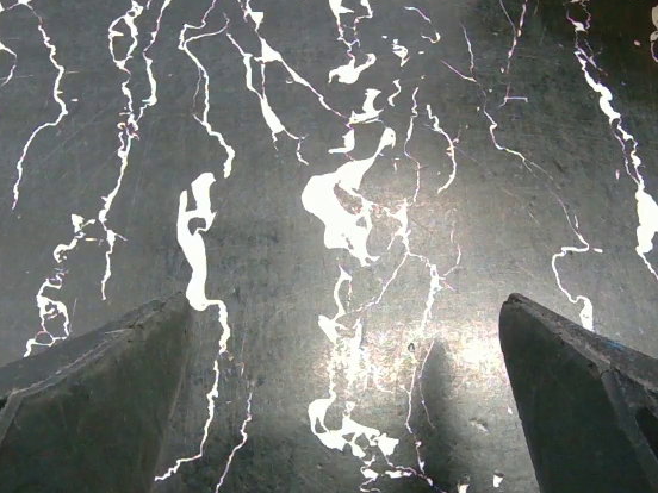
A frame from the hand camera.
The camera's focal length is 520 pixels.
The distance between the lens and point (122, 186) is 0.19 meters.
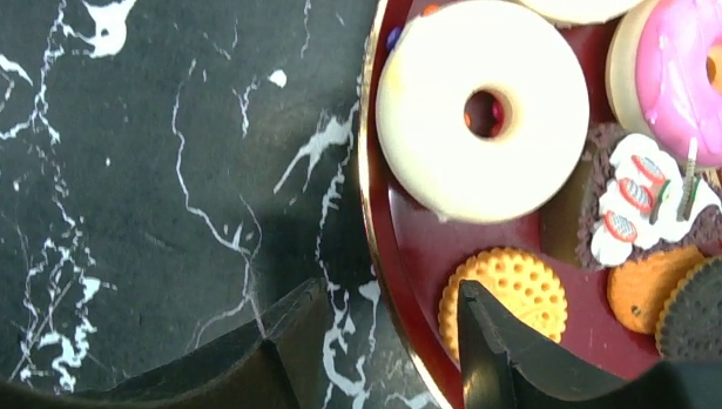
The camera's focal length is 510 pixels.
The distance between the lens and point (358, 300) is 0.19 meters.
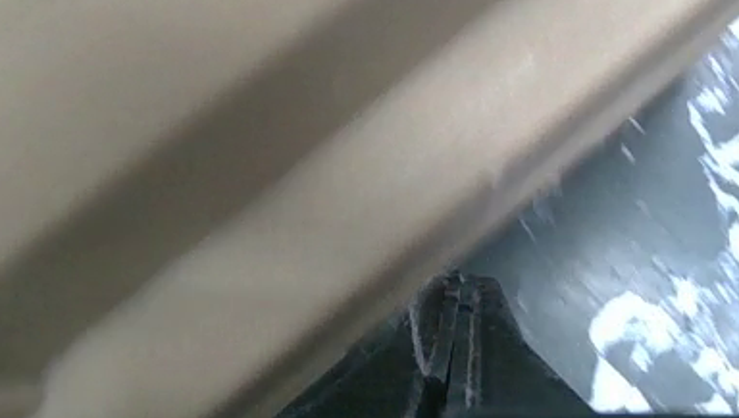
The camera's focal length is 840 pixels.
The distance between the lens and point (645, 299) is 0.24 meters.
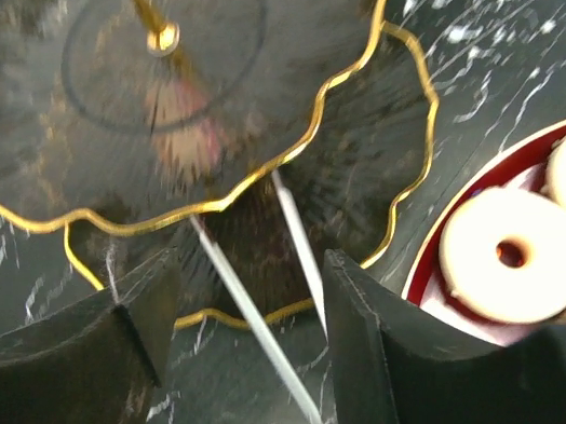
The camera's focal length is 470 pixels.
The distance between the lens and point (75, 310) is 0.09 meters.
